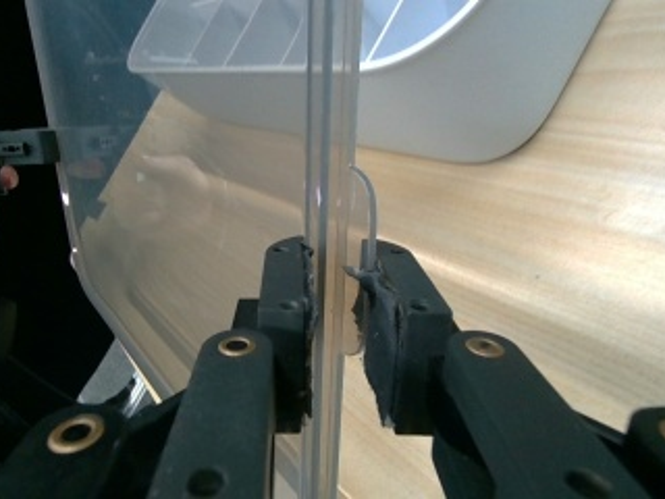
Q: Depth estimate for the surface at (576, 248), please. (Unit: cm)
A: Looks like 16.9 centimetres.
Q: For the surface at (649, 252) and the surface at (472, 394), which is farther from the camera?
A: The surface at (649, 252) is farther.
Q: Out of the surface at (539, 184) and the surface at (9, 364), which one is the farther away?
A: The surface at (9, 364) is deeper.
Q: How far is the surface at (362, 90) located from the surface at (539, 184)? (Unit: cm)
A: Estimated: 8.0 centimetres.
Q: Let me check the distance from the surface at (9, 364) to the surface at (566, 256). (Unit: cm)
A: Just about 39.8 centimetres.
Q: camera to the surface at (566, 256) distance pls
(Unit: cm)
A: Looks like 17.0 centimetres.
